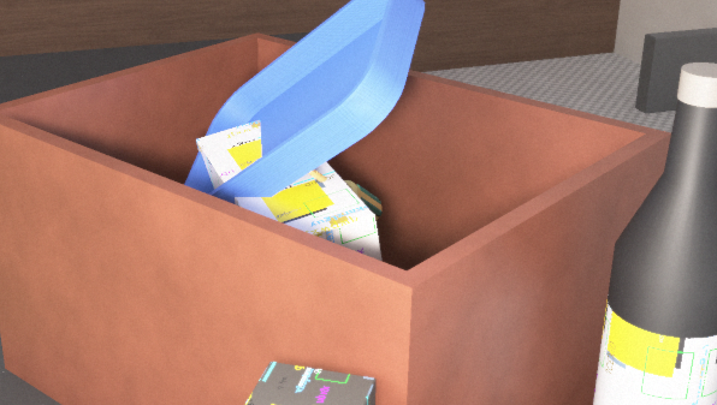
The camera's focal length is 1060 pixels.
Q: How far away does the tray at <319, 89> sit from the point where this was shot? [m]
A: 0.779 m
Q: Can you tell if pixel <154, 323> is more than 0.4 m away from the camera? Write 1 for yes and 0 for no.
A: 1
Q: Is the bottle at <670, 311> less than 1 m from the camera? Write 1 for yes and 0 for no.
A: 1
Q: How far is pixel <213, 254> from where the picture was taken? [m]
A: 0.622 m
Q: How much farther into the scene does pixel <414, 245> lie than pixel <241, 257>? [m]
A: 0.302 m
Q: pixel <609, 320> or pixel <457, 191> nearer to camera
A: pixel <609, 320>
